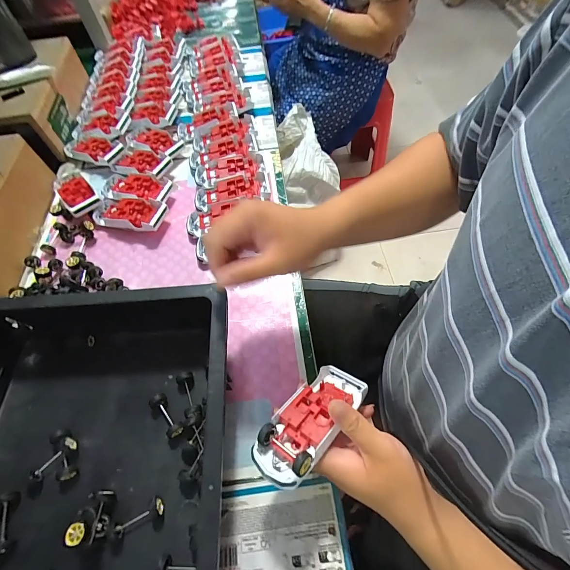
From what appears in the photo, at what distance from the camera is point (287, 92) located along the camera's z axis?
3.352 feet

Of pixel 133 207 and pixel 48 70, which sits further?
pixel 48 70

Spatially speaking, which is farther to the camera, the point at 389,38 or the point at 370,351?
the point at 389,38

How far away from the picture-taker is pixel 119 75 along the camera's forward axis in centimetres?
67.9

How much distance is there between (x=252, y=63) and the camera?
0.75 meters

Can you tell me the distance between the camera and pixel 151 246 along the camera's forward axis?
0.49 m

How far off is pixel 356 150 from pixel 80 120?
1.30 m

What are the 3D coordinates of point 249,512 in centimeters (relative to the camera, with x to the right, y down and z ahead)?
(-3.8, 24.2, 31.9)

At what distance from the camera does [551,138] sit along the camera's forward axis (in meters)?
0.19

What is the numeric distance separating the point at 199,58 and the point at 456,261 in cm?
78.3

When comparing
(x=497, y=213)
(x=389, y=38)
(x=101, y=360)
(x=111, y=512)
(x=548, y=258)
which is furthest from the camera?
(x=389, y=38)

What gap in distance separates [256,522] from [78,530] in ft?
0.54

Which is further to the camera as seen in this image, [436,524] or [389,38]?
[389,38]

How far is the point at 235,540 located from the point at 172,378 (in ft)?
0.61

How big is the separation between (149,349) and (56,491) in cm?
17.2

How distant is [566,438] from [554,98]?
214 mm

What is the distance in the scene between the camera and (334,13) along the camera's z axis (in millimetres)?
808

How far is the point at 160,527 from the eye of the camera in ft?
1.01

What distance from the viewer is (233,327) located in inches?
16.55

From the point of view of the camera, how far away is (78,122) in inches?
25.03

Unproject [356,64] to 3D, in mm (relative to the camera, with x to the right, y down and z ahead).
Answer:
(224, -690, 939)

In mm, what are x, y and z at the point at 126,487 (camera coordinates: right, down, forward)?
(-172, 221, 327)

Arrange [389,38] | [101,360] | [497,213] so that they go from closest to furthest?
[497,213] → [101,360] → [389,38]
